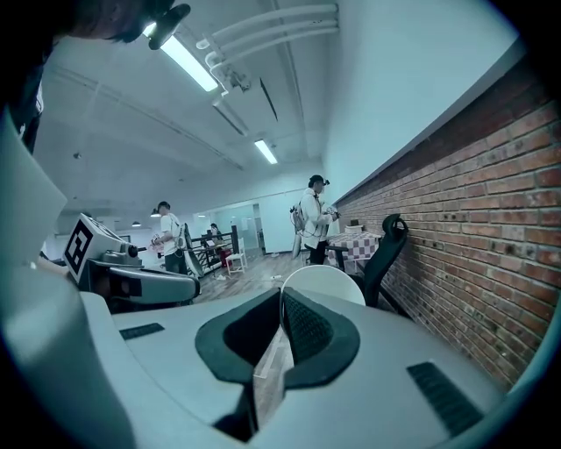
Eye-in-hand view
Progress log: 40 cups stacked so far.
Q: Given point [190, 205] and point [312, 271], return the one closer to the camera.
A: point [312, 271]
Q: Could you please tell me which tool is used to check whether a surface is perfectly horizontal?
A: A spirit level
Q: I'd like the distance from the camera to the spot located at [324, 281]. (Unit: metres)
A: 0.12 m
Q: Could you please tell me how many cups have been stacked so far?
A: 40 cups
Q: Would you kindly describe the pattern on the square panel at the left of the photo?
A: It has a black-and-white square marker pattern, with white shapes on a black background.
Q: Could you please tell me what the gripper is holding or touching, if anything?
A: It appears to have a thin, pale, rounded object between its dark jaws.
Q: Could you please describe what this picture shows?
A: A wide-angle view from a gripper with dark jaws shows a bright indoor workspace with people standing in the background, a dark office chair, ceiling lights and a brick wall on the right.
